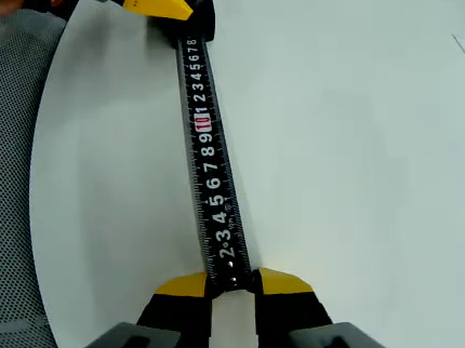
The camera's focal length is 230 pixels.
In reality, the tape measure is 1 in wide.
